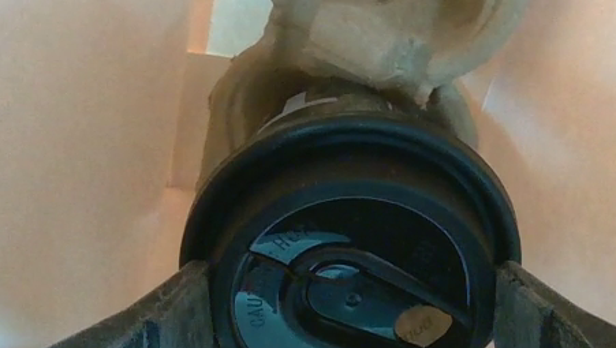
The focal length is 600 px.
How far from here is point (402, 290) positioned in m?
0.138

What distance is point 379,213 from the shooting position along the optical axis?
0.132m

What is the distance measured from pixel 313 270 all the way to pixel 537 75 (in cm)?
13.3

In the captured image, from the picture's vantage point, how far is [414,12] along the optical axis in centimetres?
19.7

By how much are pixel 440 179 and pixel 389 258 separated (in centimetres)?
2.2

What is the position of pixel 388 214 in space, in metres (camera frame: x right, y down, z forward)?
(0.018, 0.009, 0.132)

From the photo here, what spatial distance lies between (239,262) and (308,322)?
0.074 ft

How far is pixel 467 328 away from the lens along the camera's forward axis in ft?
0.311

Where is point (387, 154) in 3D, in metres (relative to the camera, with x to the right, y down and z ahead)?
(0.018, -0.004, 0.135)

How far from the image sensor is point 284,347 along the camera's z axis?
136 millimetres

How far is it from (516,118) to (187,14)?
131mm

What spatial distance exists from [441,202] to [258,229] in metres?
0.040

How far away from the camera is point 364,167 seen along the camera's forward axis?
0.128m

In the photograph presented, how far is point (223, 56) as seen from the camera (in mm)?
236

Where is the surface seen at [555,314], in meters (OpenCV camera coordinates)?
(0.043, 0.024, 0.097)

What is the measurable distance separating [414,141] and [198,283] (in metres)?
0.057

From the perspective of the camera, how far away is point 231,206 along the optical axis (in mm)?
140

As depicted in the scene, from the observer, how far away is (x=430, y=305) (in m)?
0.139
